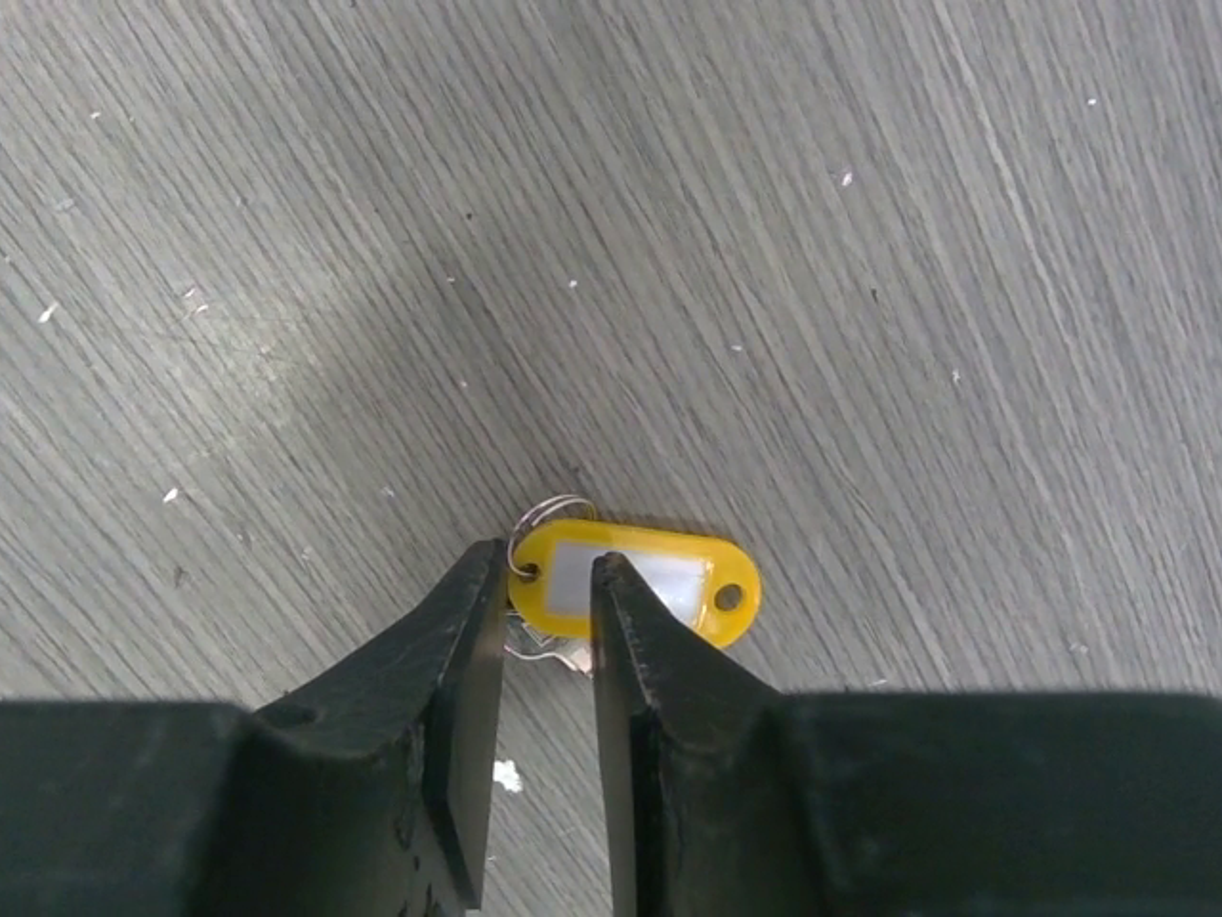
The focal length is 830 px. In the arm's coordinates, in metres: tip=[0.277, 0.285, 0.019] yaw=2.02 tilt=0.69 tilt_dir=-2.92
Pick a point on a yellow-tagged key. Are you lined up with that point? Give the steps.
Yellow-tagged key: pixel (697, 568)
Spot straight below the gripper: (541, 563)
Gap right in the picture ≈ 0.030 m
Gap up in the picture ≈ -0.002 m
Picture right, in the arm's axes = (cos(yaw), sin(yaw)) = (cos(2.02), sin(2.02)) = (-0.434, 0.901)
Picture up, in the arm's axes = (-sin(yaw), cos(yaw)) = (-0.901, -0.434)
Move = gap right * picture right + gap up * picture up = 0.030 * (-0.434, 0.901) + (-0.002) * (-0.901, -0.434) = (-0.011, 0.028) m
New position = tip + move = (0.277, 0.285) + (-0.011, 0.028) = (0.266, 0.313) m
Distance to move = sqrt((-0.011)^2 + 0.028^2) = 0.030 m
Lined up (within 0.02 m)? 0.030 >= 0.02, so no
